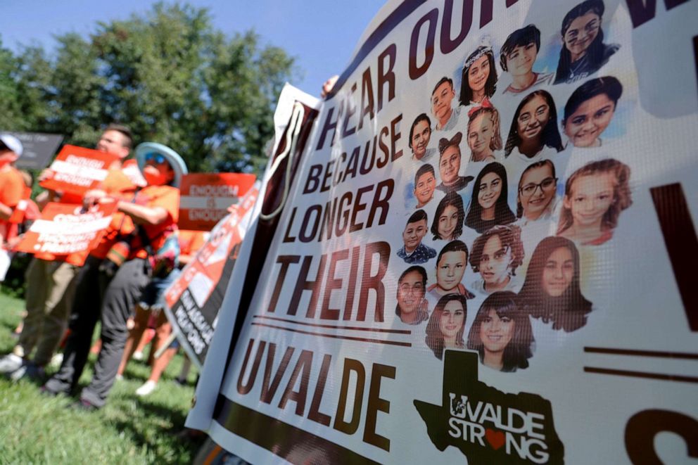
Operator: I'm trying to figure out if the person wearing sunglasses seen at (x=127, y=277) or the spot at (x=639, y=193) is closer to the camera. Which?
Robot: The spot at (x=639, y=193) is nearer the lens.
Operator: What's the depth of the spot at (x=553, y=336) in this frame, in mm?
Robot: Depth: 1328 mm.
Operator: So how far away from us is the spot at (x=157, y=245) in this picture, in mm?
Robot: Around 4079 mm.
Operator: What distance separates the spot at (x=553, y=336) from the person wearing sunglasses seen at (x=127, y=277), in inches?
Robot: 120.5 in or so.
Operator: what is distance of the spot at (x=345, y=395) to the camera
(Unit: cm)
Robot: 176.5 cm.
